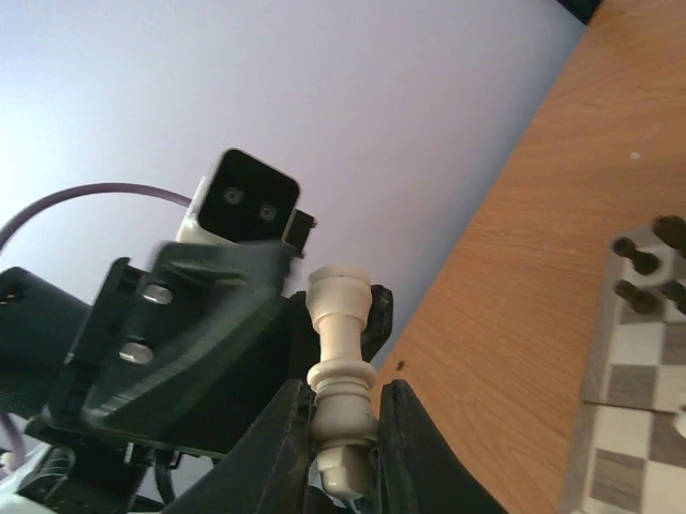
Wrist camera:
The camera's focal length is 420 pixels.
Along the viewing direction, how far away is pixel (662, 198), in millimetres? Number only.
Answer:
348
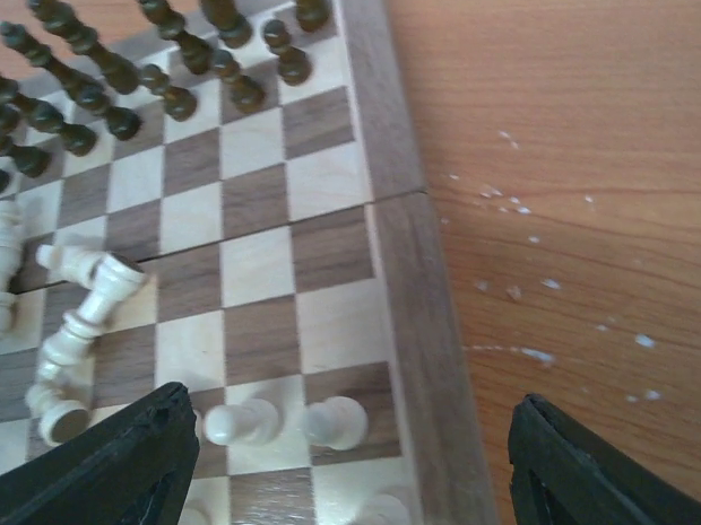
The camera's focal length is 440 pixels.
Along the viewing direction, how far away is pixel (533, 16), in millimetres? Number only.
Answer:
202
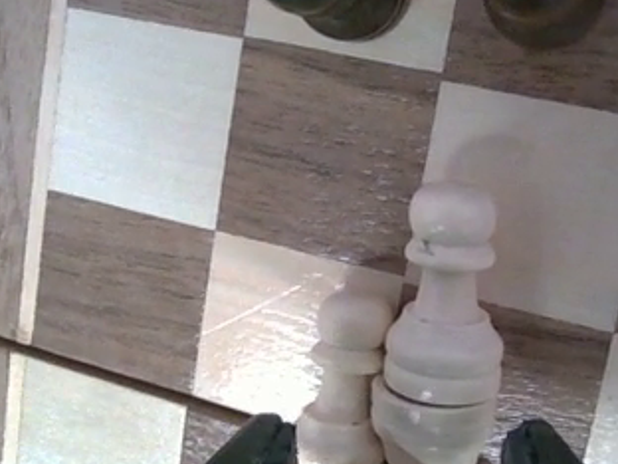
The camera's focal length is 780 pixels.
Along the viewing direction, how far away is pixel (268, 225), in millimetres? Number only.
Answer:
120
